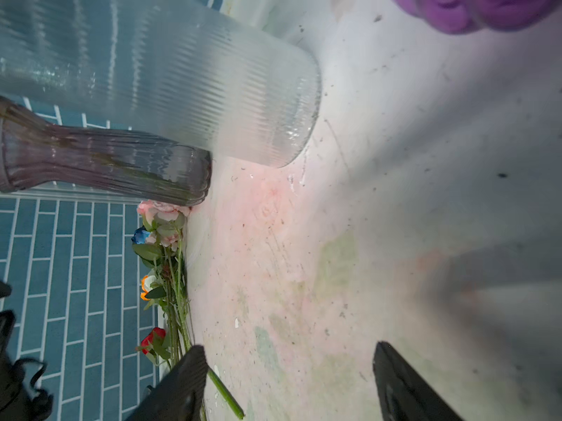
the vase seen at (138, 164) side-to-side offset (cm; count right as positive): -20.0
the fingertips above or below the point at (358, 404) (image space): above
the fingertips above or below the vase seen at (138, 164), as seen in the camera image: below
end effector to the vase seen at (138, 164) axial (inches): 10.1
